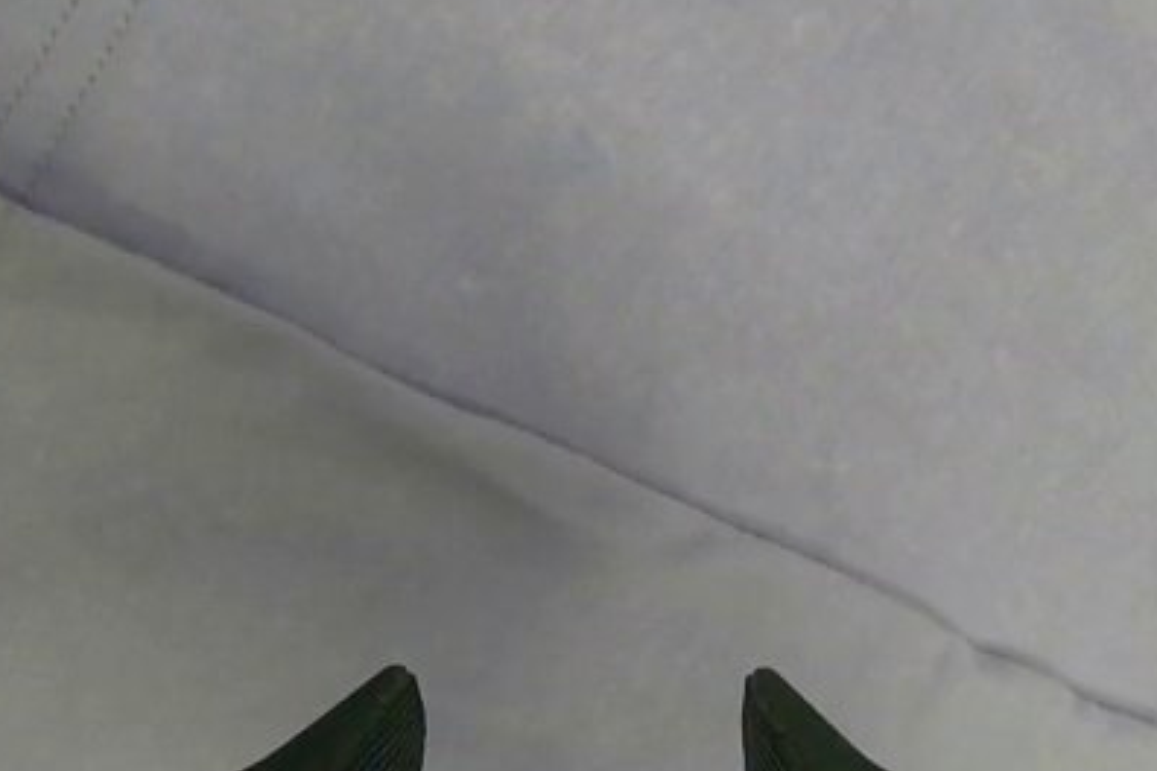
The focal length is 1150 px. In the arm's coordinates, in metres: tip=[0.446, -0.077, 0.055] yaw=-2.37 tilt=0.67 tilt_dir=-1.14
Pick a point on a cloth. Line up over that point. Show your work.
Cloth: at (54, 524)
Spot straight below the gripper: (525, 614)
Error right in the picture ≈ -0.068 m
Error up in the picture ≈ 0.019 m
Picture right, in the arm's axes = (cos(yaw), sin(yaw)) = (cos(-2.37), sin(-2.37)) = (-0.717, -0.697)
Picture up, in the arm's axes = (-sin(yaw), cos(yaw)) = (0.697, -0.717)
Move = error right × picture right + error up × picture up = -0.068 × (-0.717, -0.697) + 0.019 × (0.697, -0.717) = (0.062, 0.034) m
New position = tip + move = (0.446, -0.077) + (0.062, 0.034) = (0.508, -0.043) m
Distance to move = √(0.062² + 0.034²) = 0.071 m
Already lined up (within 0.02 m)? 0.071 ≥ 0.02, so no
